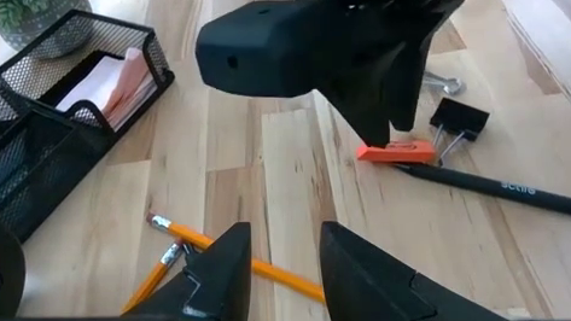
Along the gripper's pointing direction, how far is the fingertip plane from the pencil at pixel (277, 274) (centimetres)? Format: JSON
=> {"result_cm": 10}
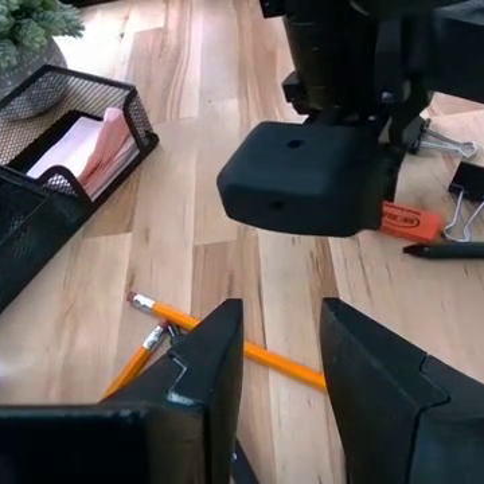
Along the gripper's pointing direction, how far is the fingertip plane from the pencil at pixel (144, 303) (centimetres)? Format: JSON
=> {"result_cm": 14}
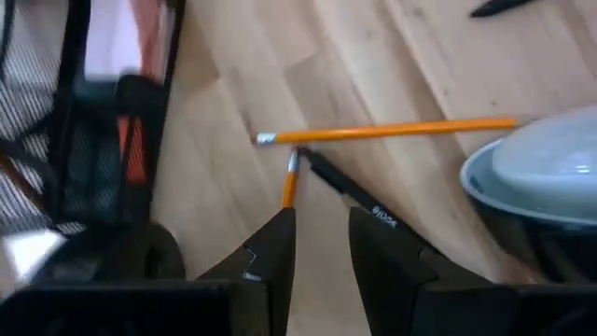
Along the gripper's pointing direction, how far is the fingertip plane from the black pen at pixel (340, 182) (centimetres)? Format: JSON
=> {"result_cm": 10}
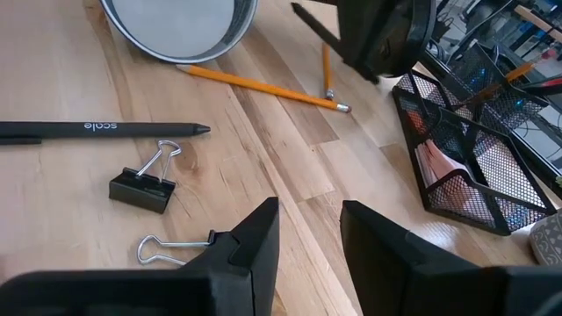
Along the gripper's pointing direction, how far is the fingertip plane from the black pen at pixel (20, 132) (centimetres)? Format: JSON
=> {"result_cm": 6}
